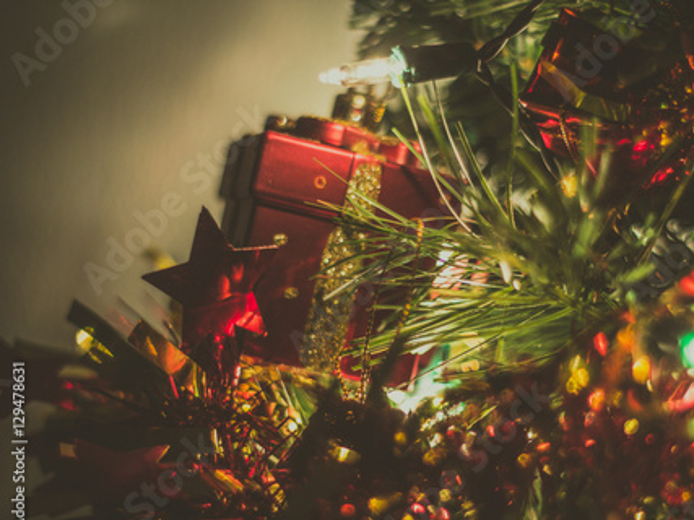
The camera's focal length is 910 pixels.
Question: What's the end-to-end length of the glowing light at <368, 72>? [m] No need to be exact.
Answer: approximately 0.02 m

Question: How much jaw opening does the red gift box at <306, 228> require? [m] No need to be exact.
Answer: approximately 0.05 m

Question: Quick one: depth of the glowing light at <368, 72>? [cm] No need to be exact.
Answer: approximately 20 cm

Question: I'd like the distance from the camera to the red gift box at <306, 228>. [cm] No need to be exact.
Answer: approximately 20 cm

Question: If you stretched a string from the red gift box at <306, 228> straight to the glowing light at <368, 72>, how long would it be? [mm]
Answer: approximately 37 mm

